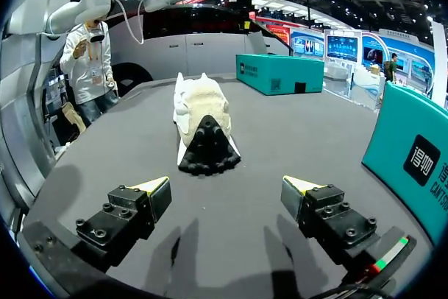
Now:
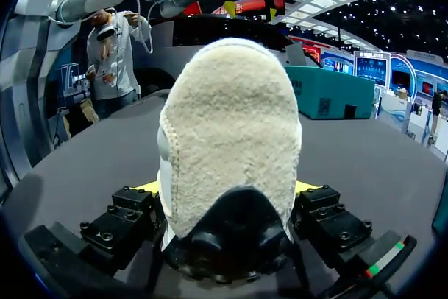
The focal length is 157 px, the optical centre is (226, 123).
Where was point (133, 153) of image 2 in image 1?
[141, 131]
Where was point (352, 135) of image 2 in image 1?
[297, 105]
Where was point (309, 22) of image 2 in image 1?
[278, 3]
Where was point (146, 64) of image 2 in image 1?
[118, 60]
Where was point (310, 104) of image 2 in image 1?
[263, 84]
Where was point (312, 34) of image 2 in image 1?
[281, 14]
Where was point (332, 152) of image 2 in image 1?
[275, 116]
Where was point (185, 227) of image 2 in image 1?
[189, 138]
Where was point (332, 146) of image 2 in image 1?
[276, 112]
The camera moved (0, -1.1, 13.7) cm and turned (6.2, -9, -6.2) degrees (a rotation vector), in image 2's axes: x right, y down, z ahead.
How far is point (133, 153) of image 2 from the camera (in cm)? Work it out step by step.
Match in image 1: (141, 131)
Lens distortion: too large to triangulate
Depth by eye ≈ 21.3 cm
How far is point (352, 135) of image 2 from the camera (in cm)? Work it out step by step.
Match in image 1: (297, 105)
Lens distortion: too large to triangulate
Depth by eye ≈ 26.9 cm
